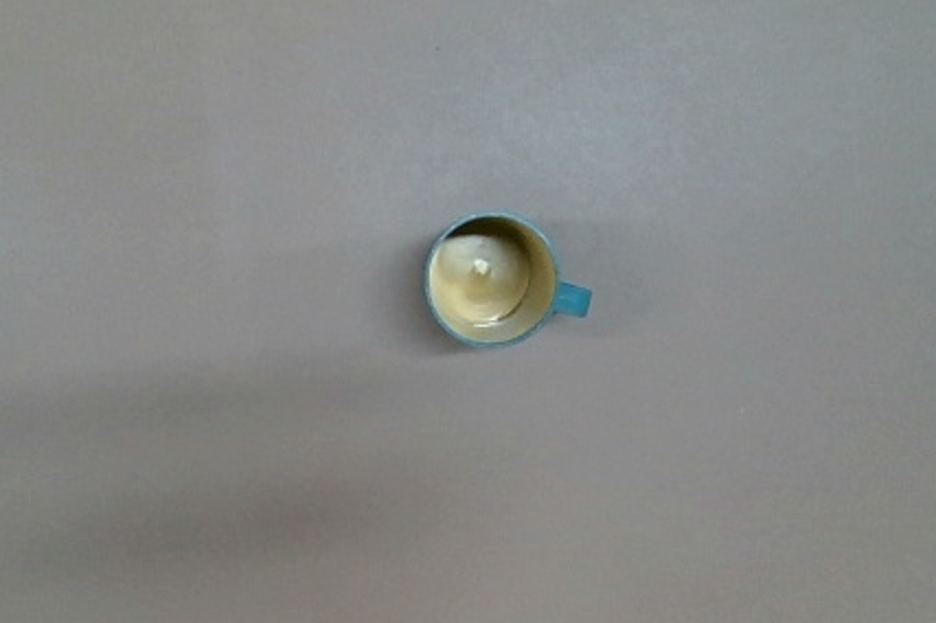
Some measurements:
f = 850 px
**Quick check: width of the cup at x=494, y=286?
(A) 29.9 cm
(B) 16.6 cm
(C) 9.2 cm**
(C) 9.2 cm

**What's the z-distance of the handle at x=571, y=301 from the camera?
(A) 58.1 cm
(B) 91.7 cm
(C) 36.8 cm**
(A) 58.1 cm

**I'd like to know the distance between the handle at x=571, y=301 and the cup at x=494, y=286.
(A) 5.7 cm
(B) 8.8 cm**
(A) 5.7 cm

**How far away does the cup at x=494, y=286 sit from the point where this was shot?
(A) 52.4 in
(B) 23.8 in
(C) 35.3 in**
(B) 23.8 in

